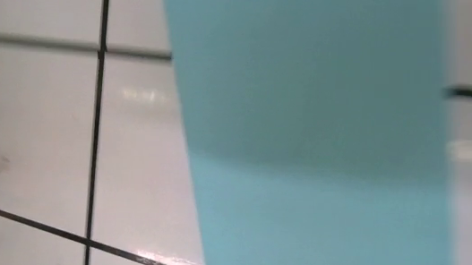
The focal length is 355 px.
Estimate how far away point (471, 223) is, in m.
0.127
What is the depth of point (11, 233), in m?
0.213
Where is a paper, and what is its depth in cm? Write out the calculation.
Location: (314, 134)
Edges: (191, 171), (446, 161)
Size in pixels = √((446 − 191)² + (171 − 161)²) = 255 px
True size ≈ 9.9 cm
Depth = focal length × true size ÷ size in pixels = 355 × 9.9 ÷ 255 = 13.8 cm
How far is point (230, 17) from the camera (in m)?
0.145
